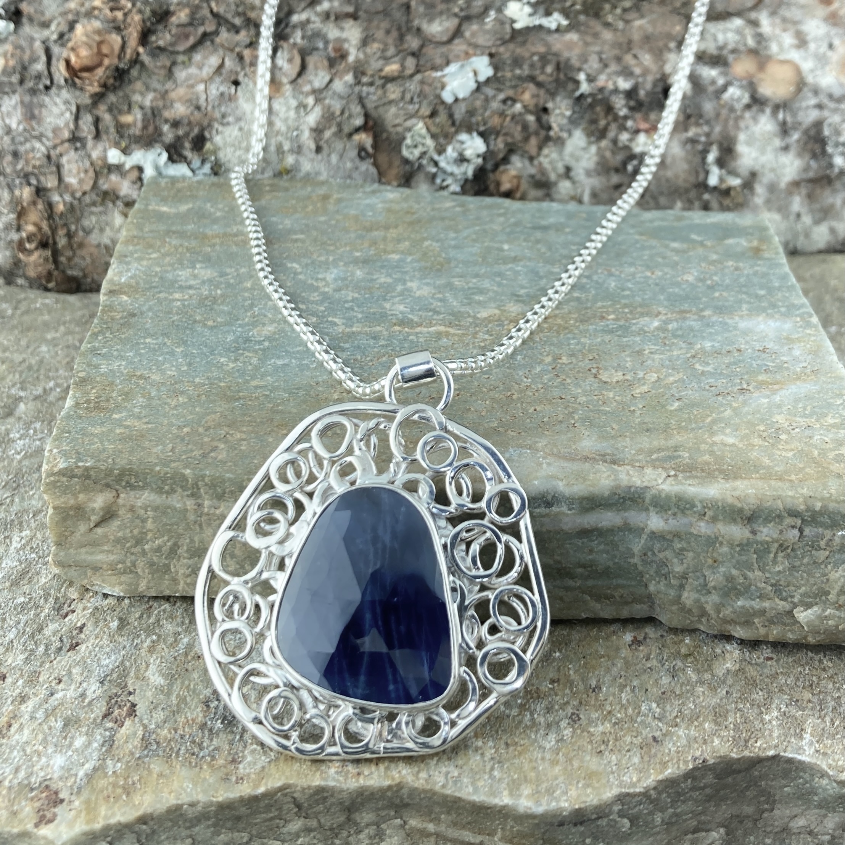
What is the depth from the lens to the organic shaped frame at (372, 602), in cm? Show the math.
Opposite edges: (372, 402), (372, 757)
Physical size across the view ~ 4.8 cm
Apparent size = 757 - 402 = 355 px
Focal length ~ 910 px
Depth = focal length * physical size / apparent size = 910 * 4.8 / 355 = 12.3 cm
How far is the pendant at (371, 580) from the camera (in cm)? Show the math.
Opposite edges: (215, 686), (520, 483)
Physical size across the view ~ 5.0 cm
Apparent size = sqrt((520 - 215)**2 + (686 - 483)**2) = 366 px
Depth = focal length * physical size / apparent size = 910 * 5.0 / 366 = 12.4 cm
